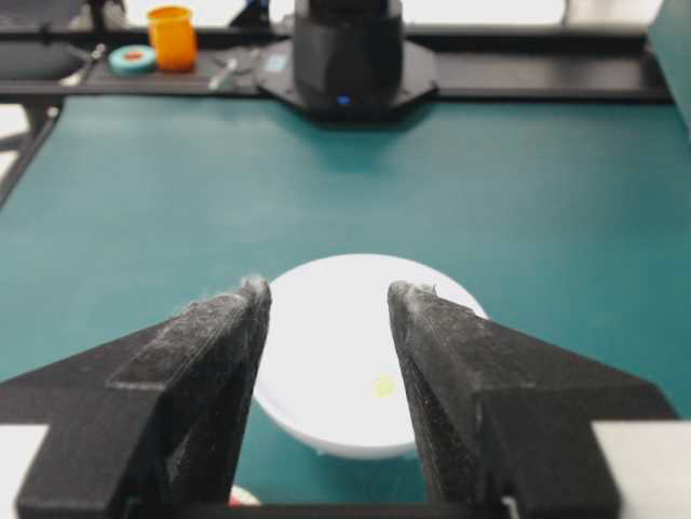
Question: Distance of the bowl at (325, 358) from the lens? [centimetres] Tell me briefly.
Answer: Seen from the camera, the bowl at (325, 358) lies at a depth of 46.2 cm.

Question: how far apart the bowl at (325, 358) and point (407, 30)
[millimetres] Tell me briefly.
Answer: The distance from the bowl at (325, 358) to point (407, 30) is 565 mm.

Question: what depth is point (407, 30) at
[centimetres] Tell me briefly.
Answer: The depth of point (407, 30) is 88.7 cm.

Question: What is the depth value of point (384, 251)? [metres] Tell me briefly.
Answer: Relative to the camera, point (384, 251) sits at a depth of 0.575 m.

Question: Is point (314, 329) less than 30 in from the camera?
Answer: yes

